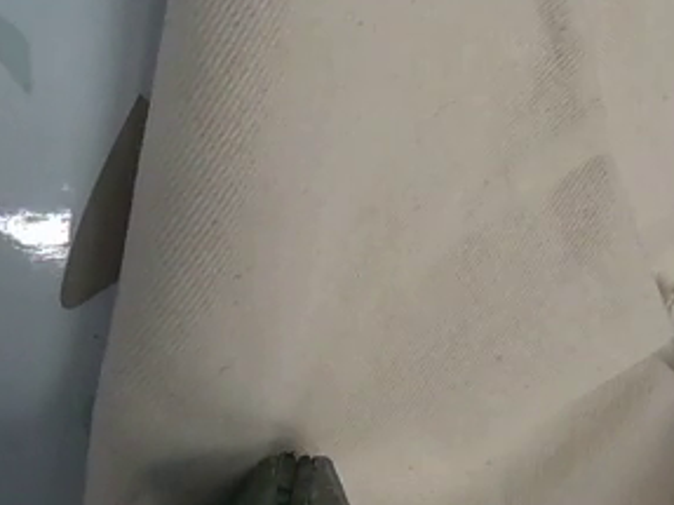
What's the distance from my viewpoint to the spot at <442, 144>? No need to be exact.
Estimated at 14 centimeters.
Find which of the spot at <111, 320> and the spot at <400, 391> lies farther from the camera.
The spot at <400, 391> is the more distant one.
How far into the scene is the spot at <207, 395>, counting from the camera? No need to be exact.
Roughly 12 centimeters.
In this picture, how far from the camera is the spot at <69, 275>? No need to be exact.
It's roughly 11 centimeters from the lens.
